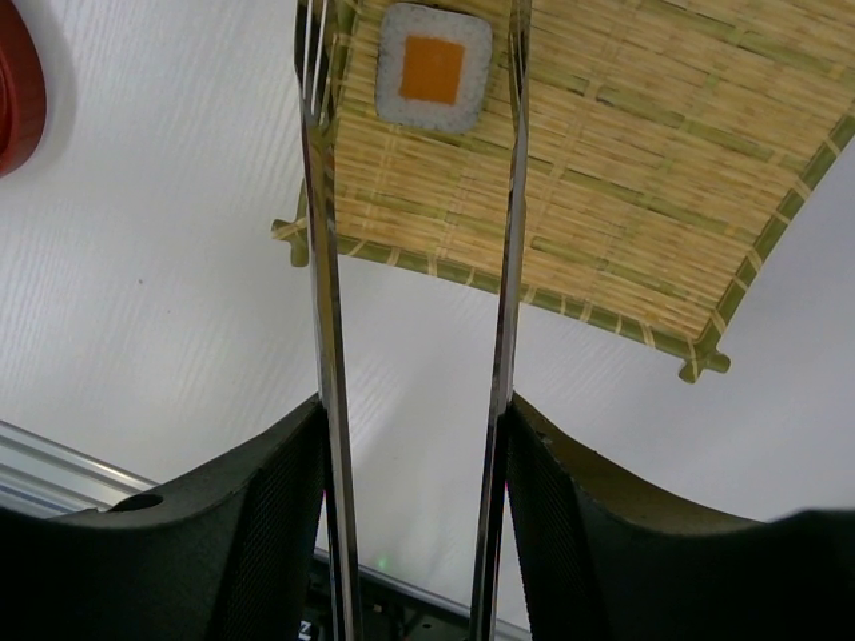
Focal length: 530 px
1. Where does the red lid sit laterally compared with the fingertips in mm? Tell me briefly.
The left/right gap between the gripper fingers and the red lid measures 163 millimeters left.
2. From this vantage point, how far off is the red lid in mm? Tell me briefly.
The depth of the red lid is 214 millimeters.
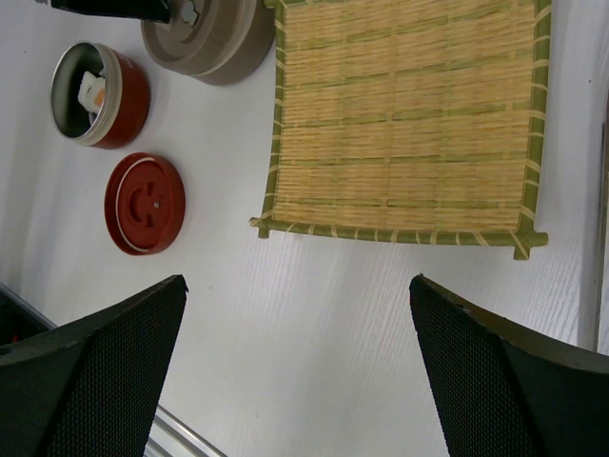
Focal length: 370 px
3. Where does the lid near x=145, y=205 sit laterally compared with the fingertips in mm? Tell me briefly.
The left/right gap between the gripper fingers and the lid near x=145, y=205 measures 182 millimeters left.
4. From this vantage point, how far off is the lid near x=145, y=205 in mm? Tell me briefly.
The depth of the lid near x=145, y=205 is 434 millimeters.
